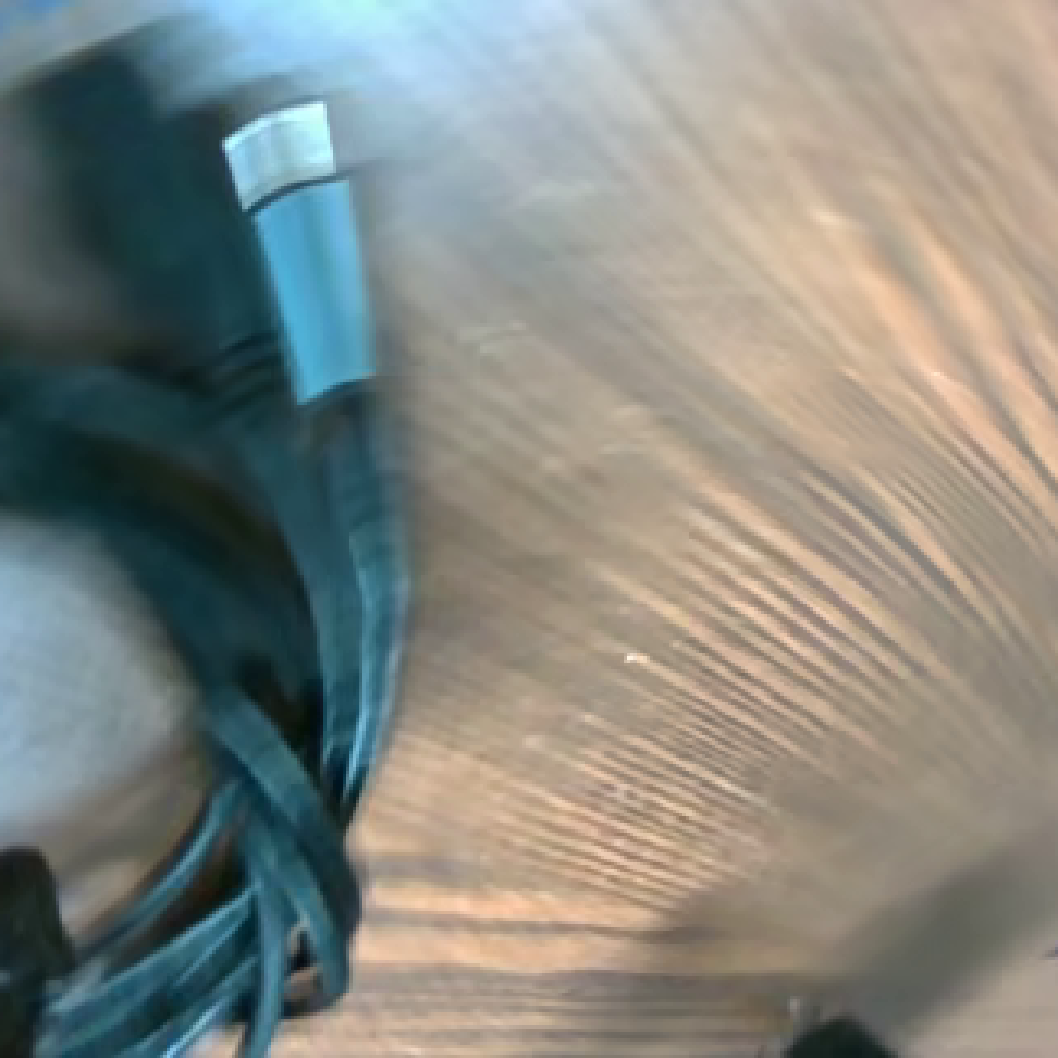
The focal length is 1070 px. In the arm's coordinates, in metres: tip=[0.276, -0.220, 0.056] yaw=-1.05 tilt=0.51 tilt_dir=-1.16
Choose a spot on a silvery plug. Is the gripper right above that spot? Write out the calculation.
Silvery plug: at (298, 259)
Where the gripper would land: (349, 575)
Offset right in the picture ≈ -0.002 m
Offset up in the picture ≈ 0.044 m
Picture right, in the arm's axes = (cos(yaw), sin(yaw)) = (cos(-1.05), sin(-1.05)) = (0.498, -0.867)
Picture up, in the arm's axes = (-sin(yaw), cos(yaw)) = (0.867, 0.498)
Move = offset right × picture right + offset up × picture up = -0.002 × (0.498, -0.867) + 0.044 × (0.867, 0.498) = (0.037, 0.024) m
Target = tip + move = (0.276, -0.220) + (0.037, 0.024) = (0.313, -0.196) m
Distance to move = √(0.037² + 0.024²) = 0.044 m
Lined up (within 0.02 m)? 0.044 ≥ 0.02, so no
